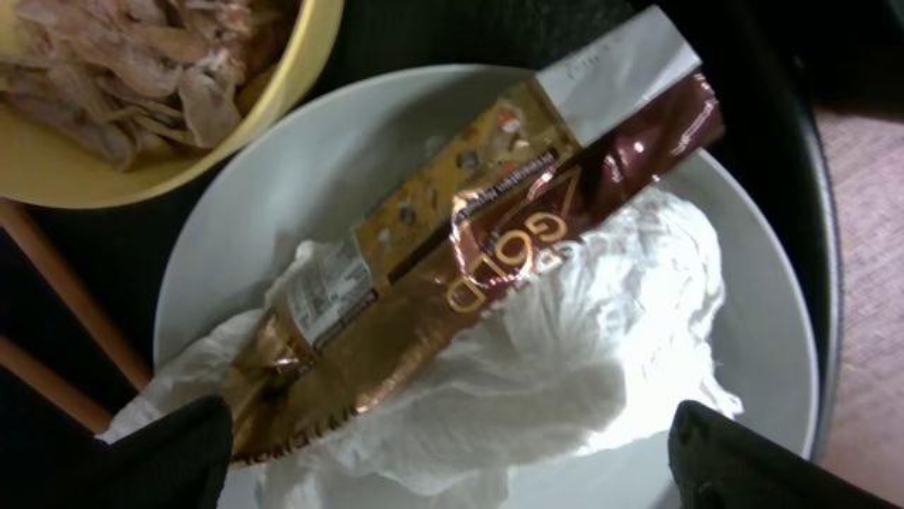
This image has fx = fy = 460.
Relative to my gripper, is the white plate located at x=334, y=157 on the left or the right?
Left.
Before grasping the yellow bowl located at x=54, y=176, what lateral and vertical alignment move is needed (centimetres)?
Left 9.6 cm, up 4.2 cm.
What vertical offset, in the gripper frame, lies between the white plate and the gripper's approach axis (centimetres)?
Up 4.3 cm.
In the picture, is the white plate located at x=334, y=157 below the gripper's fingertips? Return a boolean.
False.
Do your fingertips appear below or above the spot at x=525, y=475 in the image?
Above.
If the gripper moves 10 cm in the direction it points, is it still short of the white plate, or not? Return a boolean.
False
